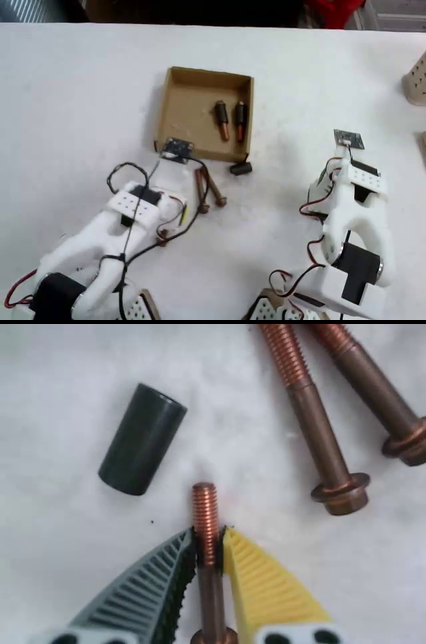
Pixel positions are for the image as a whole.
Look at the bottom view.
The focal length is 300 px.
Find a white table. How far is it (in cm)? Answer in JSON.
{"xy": [54, 545], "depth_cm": 12.5}
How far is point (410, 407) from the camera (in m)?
0.104
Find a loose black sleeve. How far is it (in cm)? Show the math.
Pixel: (141, 439)
Endpoints: (116, 489), (163, 395)
Size in pixels = √((163 - 116)² + (489 - 395)²) = 105 px
True size ≈ 3.6 cm
Depth = focal length · true size / size in pixels = 300 · 3.6 / 105 = 10.3 cm
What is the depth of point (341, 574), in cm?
12.5
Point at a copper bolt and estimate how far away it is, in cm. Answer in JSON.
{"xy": [205, 507], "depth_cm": 11.4}
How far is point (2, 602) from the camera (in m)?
0.130
